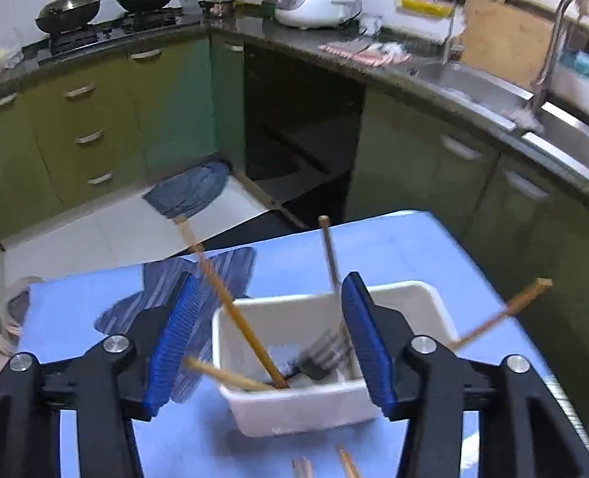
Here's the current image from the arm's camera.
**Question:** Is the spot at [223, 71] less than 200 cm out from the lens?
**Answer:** yes

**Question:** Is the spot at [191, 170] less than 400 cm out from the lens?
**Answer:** yes

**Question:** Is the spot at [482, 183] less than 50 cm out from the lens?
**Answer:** no

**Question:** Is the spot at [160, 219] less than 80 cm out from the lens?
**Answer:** no

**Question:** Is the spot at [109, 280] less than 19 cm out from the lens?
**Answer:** no

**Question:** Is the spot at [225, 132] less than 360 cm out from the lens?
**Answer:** yes

